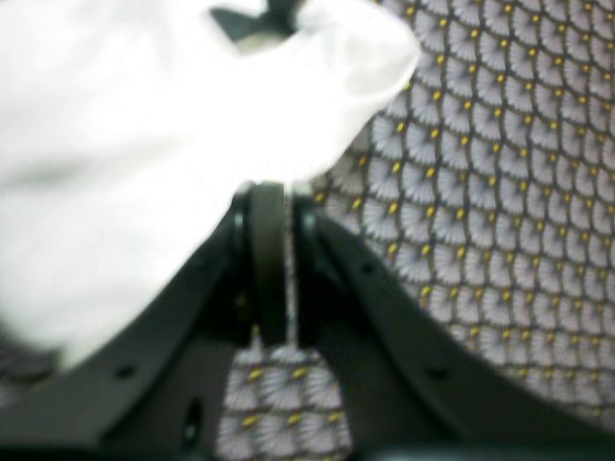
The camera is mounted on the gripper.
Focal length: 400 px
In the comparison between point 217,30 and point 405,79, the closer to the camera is point 217,30.
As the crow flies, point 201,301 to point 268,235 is 0.026 m.
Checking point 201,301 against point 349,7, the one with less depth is point 201,301.
